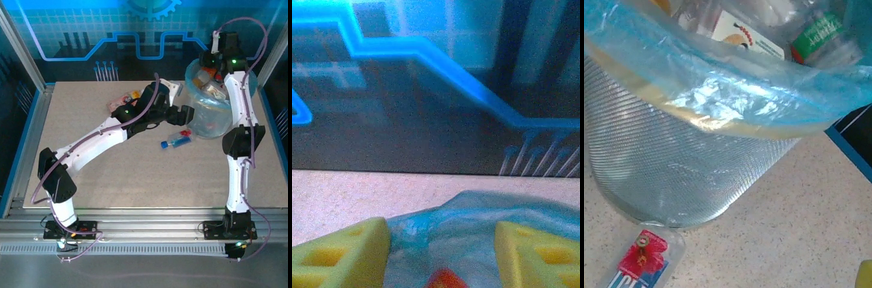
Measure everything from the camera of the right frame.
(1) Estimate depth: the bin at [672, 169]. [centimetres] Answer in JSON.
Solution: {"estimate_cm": 25.9}
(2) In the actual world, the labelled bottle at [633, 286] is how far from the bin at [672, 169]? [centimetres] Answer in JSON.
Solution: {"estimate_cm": 13.1}
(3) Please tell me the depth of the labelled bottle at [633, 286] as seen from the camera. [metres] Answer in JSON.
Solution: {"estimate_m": 0.295}
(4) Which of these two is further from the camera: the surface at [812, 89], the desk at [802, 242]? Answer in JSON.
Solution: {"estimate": "desk at [802, 242]"}
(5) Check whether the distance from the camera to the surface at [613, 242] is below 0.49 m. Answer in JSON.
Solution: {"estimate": true}
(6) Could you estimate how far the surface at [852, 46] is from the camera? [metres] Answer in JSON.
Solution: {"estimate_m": 0.288}
